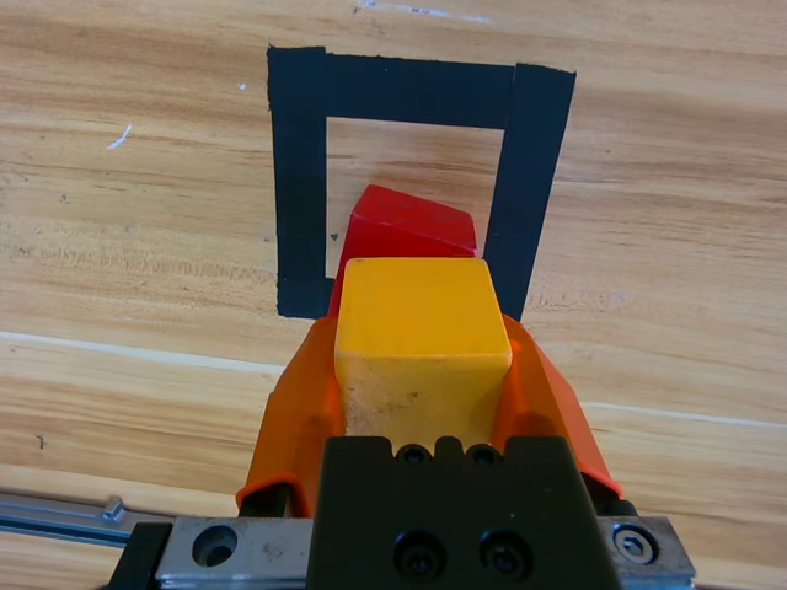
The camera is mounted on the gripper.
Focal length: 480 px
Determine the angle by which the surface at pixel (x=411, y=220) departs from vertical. 1 degree.
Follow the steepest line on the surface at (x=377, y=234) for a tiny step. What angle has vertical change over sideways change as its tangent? 6 degrees.
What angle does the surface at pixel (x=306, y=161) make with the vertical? 90 degrees.
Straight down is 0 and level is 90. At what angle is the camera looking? 27 degrees.
